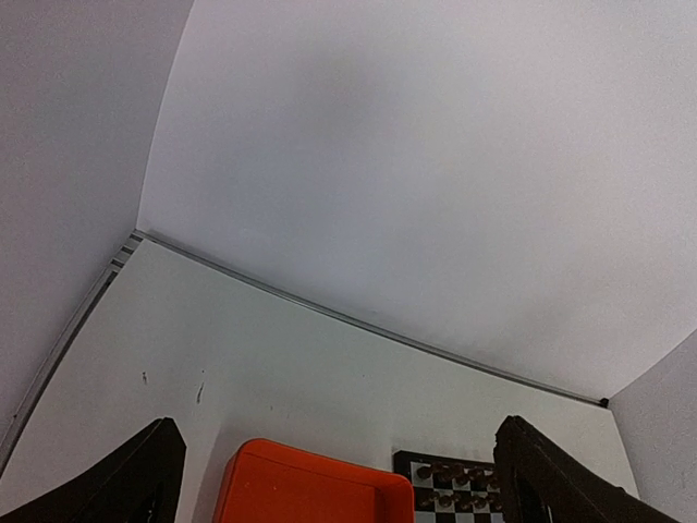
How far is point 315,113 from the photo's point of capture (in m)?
0.393

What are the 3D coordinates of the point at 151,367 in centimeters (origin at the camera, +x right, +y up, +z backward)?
(-20.2, -12.1, -35.6)

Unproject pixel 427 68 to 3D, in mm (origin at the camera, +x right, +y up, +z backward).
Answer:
(95, 200, -353)

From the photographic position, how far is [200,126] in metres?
0.405

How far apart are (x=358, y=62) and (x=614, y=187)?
1.276 feet

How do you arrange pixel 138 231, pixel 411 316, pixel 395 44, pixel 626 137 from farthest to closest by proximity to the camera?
pixel 411 316 > pixel 138 231 > pixel 626 137 > pixel 395 44

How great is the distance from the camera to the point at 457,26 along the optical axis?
1.056 ft

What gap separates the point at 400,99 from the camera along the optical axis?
0.378 metres

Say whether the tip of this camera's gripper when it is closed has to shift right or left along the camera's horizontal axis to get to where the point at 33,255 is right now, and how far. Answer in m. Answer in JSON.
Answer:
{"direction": "left", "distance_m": 0.255}

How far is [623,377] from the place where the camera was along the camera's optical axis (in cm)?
70.8

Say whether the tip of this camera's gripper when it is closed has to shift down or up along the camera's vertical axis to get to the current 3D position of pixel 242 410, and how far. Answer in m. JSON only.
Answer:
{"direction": "down", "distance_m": 0.116}

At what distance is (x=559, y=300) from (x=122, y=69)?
2.231ft

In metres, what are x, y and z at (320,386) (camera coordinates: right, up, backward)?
(-0.022, -0.163, -0.445)

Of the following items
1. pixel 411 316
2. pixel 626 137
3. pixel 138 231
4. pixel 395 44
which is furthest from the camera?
pixel 411 316

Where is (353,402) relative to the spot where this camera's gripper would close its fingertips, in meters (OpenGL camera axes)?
(0.020, -0.134, -0.355)

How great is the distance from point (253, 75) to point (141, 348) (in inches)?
12.81

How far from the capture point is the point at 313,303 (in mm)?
567

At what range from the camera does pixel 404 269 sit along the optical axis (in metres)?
0.523

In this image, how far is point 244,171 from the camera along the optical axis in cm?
44.1

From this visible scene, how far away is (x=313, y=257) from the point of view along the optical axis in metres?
0.519

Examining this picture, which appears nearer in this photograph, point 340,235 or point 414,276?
point 340,235

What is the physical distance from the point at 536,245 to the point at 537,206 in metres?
0.067

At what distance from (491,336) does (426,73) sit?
0.455 meters

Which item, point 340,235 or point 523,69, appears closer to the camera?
point 523,69

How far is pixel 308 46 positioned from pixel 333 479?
1.524 ft

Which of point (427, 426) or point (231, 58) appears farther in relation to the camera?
point (427, 426)

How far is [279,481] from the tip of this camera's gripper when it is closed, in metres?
0.301
